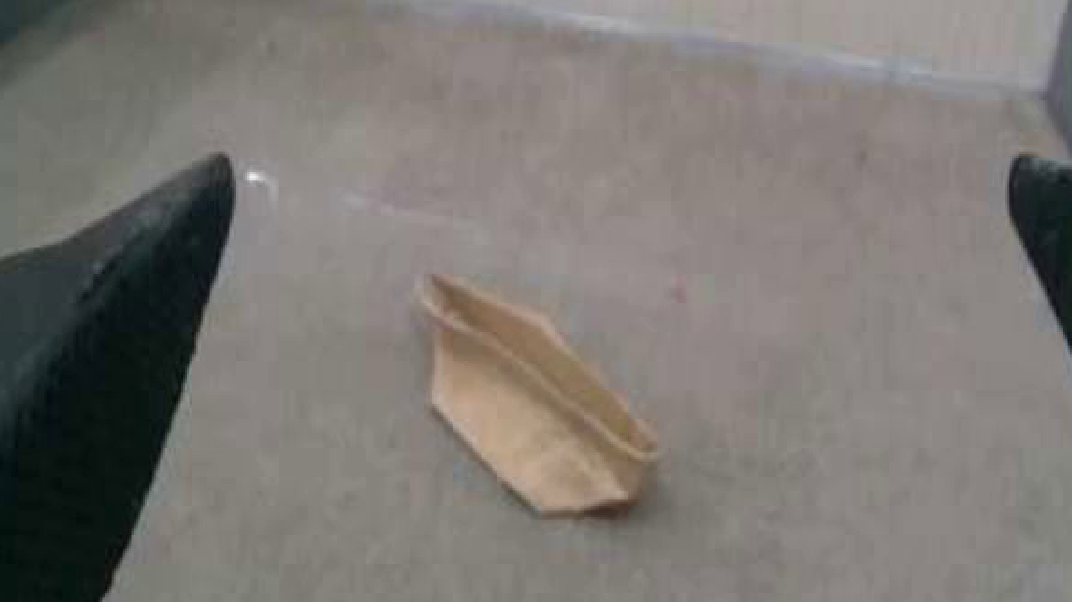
Measured along its longest side, the tan paper bag is about 20 centimeters.
